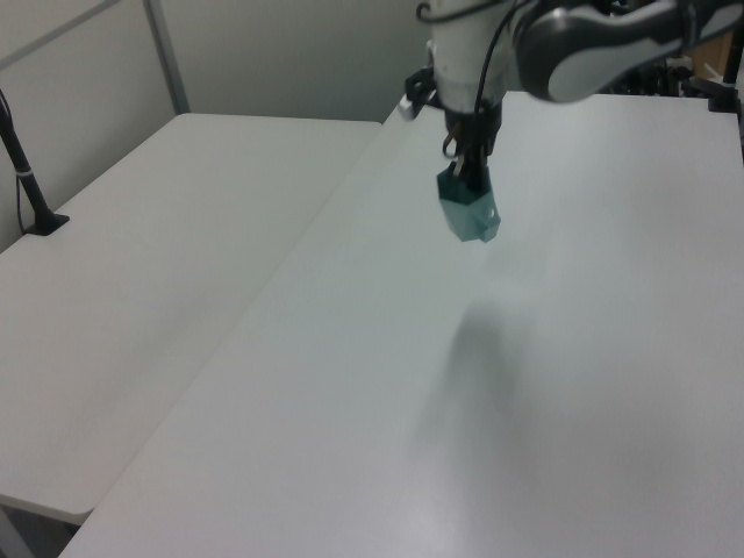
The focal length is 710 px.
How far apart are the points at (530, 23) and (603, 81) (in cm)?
9.8
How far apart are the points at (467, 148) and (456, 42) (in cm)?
17.5
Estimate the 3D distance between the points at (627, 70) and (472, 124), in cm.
20.8
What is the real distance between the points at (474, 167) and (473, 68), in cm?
20.2
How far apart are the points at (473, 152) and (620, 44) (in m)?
0.27
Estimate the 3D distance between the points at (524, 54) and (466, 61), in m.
0.09
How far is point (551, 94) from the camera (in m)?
0.74
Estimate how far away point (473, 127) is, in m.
0.90
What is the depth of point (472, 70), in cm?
81.6
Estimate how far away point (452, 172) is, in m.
0.95
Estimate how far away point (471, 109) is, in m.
0.86
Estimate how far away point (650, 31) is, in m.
0.71
